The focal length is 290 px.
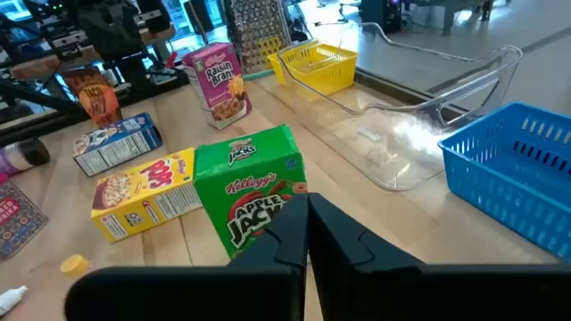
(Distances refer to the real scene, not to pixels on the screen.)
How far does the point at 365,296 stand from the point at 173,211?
1.051 feet

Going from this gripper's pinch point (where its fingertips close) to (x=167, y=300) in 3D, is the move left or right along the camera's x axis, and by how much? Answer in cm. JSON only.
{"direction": "left", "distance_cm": 2.5}

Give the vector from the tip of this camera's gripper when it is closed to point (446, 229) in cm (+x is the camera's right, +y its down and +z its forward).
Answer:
(13.6, 4.4, 15.1)

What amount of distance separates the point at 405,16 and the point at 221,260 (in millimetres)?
3709

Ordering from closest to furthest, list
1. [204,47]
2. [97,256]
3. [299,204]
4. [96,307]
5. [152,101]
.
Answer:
1. [96,307]
2. [299,204]
3. [97,256]
4. [204,47]
5. [152,101]

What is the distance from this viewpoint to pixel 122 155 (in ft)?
1.505

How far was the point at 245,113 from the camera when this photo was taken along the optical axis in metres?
0.515

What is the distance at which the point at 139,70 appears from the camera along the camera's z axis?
0.651m

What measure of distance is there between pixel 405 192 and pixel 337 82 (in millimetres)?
274

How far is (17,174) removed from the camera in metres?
0.506

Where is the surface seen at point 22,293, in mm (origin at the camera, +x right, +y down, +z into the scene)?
(-258, 132, 285)

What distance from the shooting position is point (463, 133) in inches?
10.97

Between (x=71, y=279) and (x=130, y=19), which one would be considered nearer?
(x=71, y=279)

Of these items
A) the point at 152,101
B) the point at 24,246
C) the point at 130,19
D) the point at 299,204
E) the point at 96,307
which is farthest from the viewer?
the point at 152,101

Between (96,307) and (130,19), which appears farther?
(130,19)

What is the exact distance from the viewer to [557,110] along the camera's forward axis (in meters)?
1.663

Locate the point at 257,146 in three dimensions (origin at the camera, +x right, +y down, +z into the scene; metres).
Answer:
(-0.018, -0.010, 0.202)

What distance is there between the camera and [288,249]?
65 mm

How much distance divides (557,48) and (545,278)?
3.145 meters

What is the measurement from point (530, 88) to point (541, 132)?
2145mm

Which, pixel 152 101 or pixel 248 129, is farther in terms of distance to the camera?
pixel 152 101

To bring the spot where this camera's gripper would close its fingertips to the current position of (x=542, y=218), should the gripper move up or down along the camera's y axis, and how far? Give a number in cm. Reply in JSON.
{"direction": "down", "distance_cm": 2.5}

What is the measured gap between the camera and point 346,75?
0.516 m

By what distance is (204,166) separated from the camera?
0.195 m

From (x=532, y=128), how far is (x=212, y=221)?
316mm

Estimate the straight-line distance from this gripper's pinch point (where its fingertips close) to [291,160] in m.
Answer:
0.088

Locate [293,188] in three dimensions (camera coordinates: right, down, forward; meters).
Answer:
(0.006, 0.020, 0.206)
